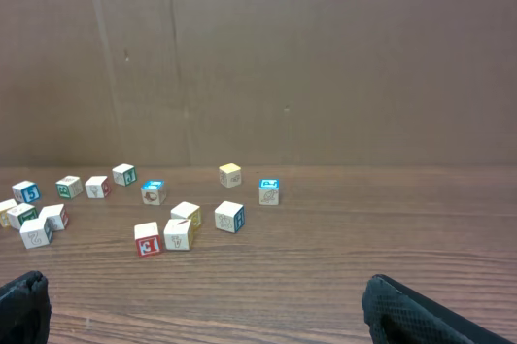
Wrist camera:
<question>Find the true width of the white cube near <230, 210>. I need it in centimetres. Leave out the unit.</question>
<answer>4.1</answer>
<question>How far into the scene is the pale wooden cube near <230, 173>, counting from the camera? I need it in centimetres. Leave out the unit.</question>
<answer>54.0</answer>
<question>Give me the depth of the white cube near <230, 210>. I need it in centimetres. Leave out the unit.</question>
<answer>43.3</answer>
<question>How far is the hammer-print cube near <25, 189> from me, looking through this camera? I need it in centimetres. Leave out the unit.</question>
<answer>53.9</answer>
